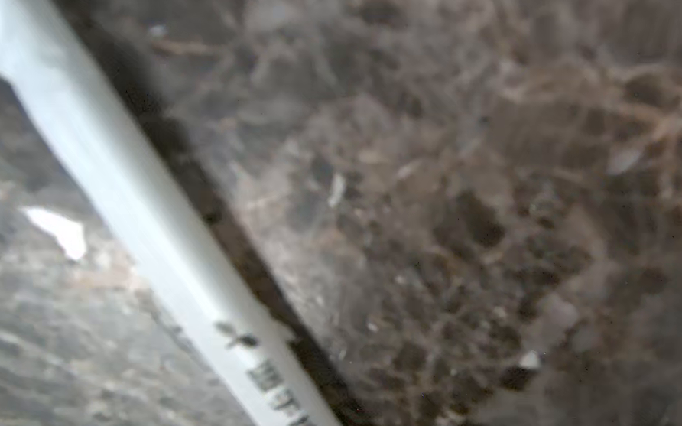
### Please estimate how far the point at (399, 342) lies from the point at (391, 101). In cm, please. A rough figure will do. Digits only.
3

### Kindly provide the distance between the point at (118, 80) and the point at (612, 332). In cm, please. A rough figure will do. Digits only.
7

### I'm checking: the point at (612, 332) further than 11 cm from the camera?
No

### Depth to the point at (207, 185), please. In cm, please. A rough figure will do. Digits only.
7

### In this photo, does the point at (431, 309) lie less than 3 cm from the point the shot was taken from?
No

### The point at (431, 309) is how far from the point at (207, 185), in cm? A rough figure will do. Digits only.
3

